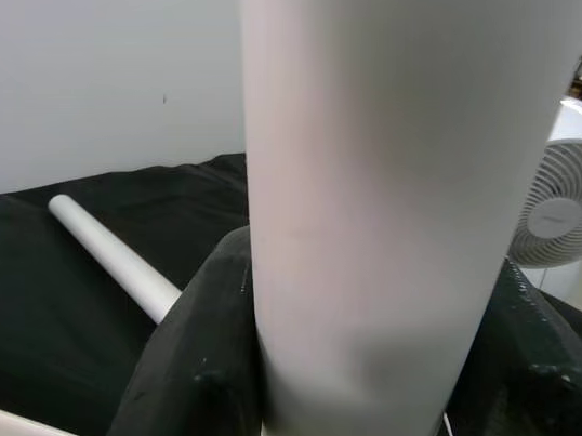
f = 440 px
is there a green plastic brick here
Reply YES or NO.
NO

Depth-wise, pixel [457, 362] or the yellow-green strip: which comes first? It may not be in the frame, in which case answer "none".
none

